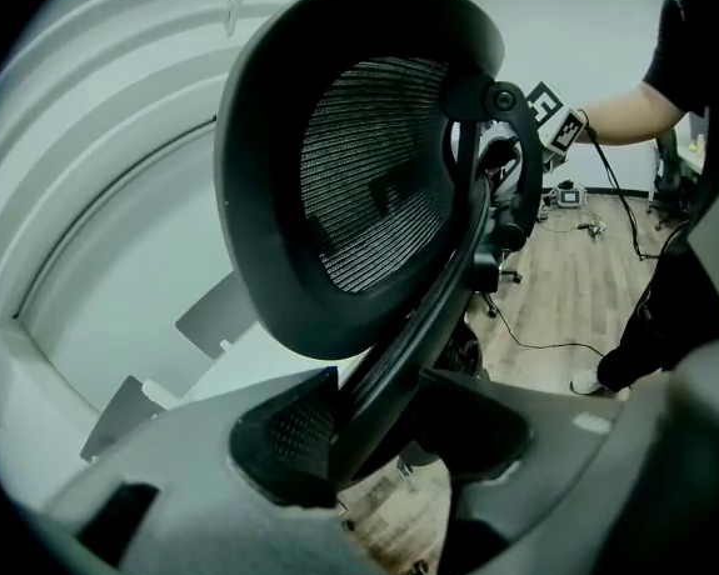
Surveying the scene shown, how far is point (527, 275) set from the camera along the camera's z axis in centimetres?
112.0

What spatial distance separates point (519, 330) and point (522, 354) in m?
0.159

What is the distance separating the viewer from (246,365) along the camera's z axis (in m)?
0.620

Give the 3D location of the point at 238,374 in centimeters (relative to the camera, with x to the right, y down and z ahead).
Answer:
(-44.0, 31.6, 59.7)

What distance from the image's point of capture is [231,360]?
0.673 meters

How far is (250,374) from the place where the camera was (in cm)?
57.6

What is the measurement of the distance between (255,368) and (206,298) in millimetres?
349

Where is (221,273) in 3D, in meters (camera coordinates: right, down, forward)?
(-0.746, -0.071, 0.908)

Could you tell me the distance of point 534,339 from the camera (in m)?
0.812

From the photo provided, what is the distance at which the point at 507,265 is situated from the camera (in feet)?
4.184

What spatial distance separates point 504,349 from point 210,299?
4.801 feet

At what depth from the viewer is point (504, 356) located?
0.847 meters

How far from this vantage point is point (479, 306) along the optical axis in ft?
3.760

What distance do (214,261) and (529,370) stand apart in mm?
1750

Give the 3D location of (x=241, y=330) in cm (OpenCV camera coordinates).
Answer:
(-52.3, 19.4, 76.8)

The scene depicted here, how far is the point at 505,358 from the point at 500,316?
0.954 ft

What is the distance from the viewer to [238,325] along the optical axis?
2.476 feet
